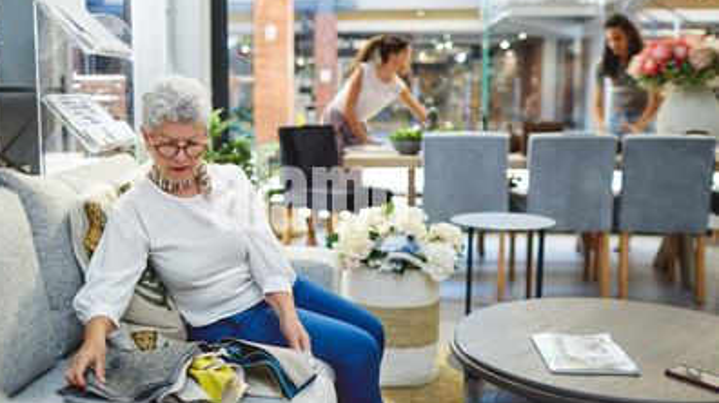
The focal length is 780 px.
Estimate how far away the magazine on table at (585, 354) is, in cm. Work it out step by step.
Opposite edges: (530, 337), (640, 372)
Physical size ≈ 29.5 cm
Size in pixels = √((640 - 530)² + (372 - 337)²) = 115 px
Depth = focal length · physical size / size in pixels = 780 · 29.5 / 115 = 200.1 cm
